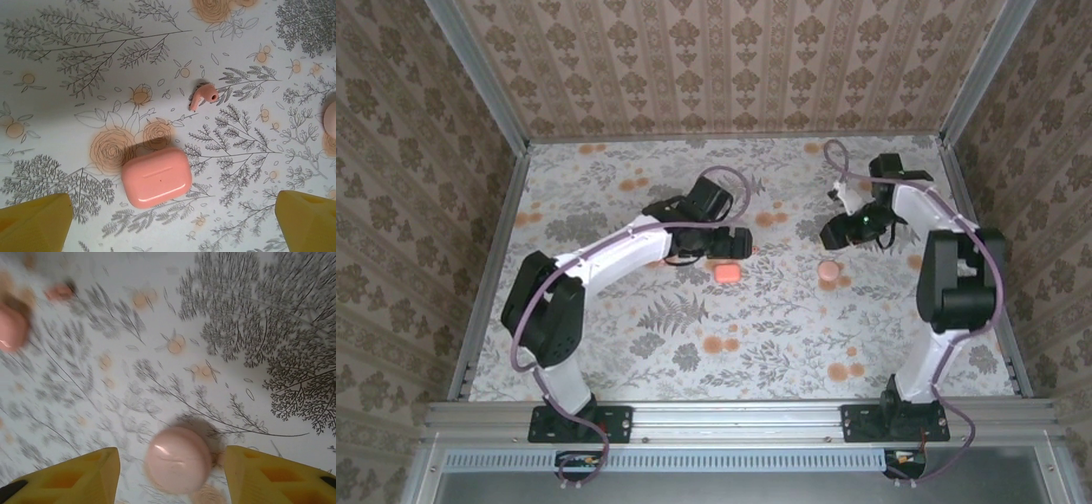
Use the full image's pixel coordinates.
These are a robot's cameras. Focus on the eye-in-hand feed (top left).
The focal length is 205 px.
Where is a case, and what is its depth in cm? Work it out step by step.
Position in the image: (156, 178)
Edge pixels: (124, 188), (189, 167)
Size in pixels = sqrt((189 - 124)^2 + (188 - 167)^2) = 68 px
Real size ≈ 5.8 cm
Distance = focal length * real size / size in pixels = 205 * 5.8 / 68 = 17.5 cm
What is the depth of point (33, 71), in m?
0.163
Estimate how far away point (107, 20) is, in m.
0.177
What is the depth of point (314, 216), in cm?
6.9
